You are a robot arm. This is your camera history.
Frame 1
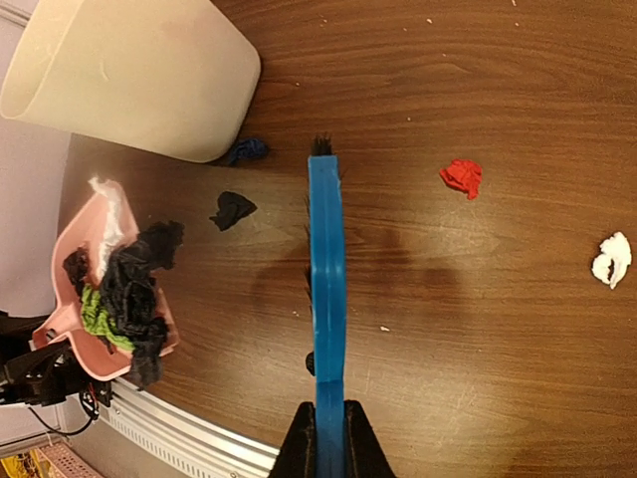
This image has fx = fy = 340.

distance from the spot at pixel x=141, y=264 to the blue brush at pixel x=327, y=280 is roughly 19 centimetres
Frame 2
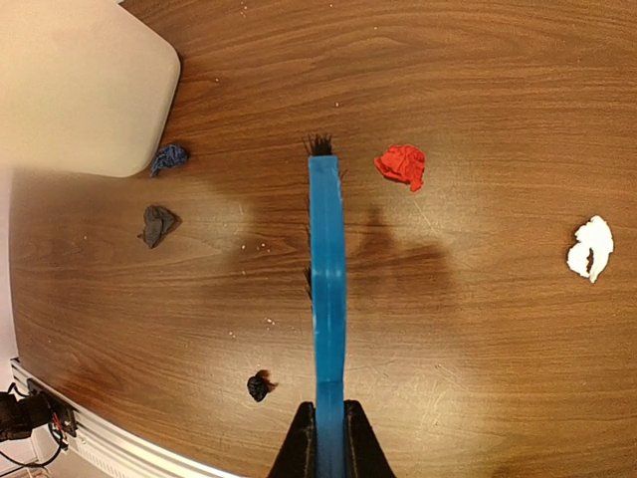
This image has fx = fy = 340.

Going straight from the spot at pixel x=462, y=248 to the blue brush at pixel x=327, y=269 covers 22 centimetres.
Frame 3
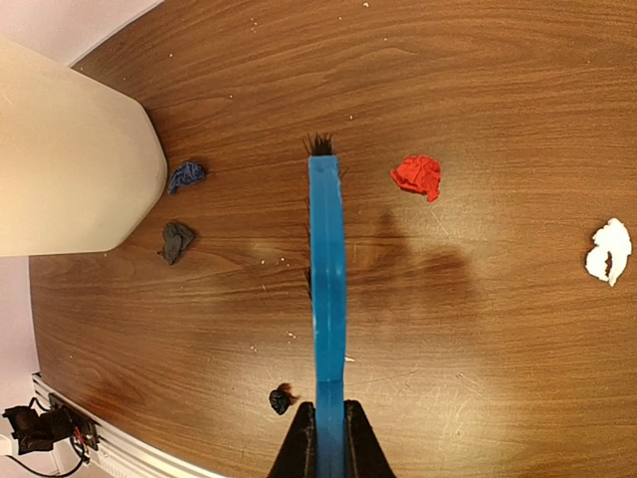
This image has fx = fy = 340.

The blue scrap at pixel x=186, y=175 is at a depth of 35 centimetres.
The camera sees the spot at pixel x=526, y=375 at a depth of 24 centimetres.
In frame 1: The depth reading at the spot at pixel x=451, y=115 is 32 centimetres.
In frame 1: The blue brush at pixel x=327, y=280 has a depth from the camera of 8 centimetres.
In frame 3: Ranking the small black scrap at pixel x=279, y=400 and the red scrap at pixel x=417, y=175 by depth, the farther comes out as the small black scrap.
